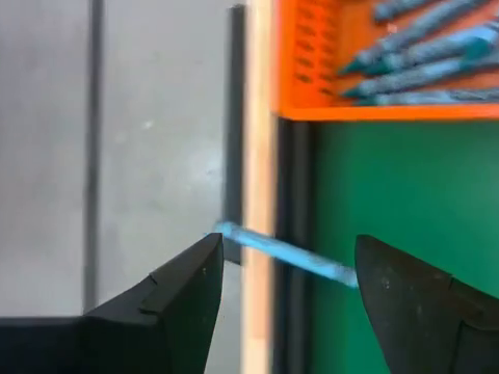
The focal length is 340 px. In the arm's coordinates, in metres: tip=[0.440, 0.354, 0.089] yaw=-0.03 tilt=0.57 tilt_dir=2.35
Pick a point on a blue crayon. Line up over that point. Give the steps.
Blue crayon: pixel (313, 263)
Where the gripper would land: (342, 228)
Offset right in the picture ≈ -0.011 m
Offset up in the picture ≈ -0.015 m
Picture right, in the arm's axes = (cos(yaw), sin(yaw)) = (cos(-0.03), sin(-0.03)) = (1.000, -0.030)
Picture up, in the arm's axes = (-sin(yaw), cos(yaw)) = (0.030, 1.000)
Move = offset right × picture right + offset up × picture up = -0.011 × (1.000, -0.030) + (-0.015) × (0.030, 1.000) = (-0.011, -0.015) m
New position = tip + move = (0.440, 0.354) + (-0.011, -0.015) = (0.429, 0.339) m
Length of the move = √((-0.011)² + (-0.015)²) = 0.019 m
Lined up before moving (within 0.02 m)? 0.019 < 0.02, so yes
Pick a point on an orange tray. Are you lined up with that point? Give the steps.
Orange tray: pixel (326, 27)
Where the gripper would land: (342, 228)
Offset right in the picture ≈ -0.001 m
Offset up in the picture ≈ 0.101 m
Picture right, in the arm's axes = (cos(yaw), sin(yaw)) = (cos(-0.03), sin(-0.03)) = (1.000, -0.030)
Picture up, in the arm's axes = (-sin(yaw), cos(yaw)) = (0.030, 1.000)
Move = offset right × picture right + offset up × picture up = -0.001 × (1.000, -0.030) + 0.101 × (0.030, 1.000) = (0.002, 0.101) m
New position = tip + move = (0.440, 0.354) + (0.002, 0.101) = (0.442, 0.455) m
Length of the move = √(0.002² + 0.101²) = 0.101 m
Lined up (within 0.02 m)? 0.101 ≥ 0.02, so no
